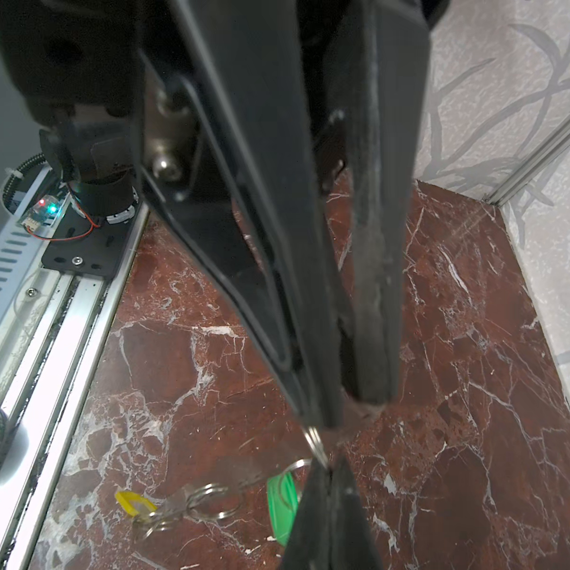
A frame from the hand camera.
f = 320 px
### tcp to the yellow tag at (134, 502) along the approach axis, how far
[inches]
About 4.7 inches.

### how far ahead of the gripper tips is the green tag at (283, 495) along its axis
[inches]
About 5.8 inches.

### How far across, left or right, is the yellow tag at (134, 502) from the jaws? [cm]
Left by 17.2 centimeters.

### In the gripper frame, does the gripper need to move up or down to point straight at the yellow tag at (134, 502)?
Down.

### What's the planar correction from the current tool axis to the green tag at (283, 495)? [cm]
Left by 4.1 centimeters, down by 24.5 centimeters.

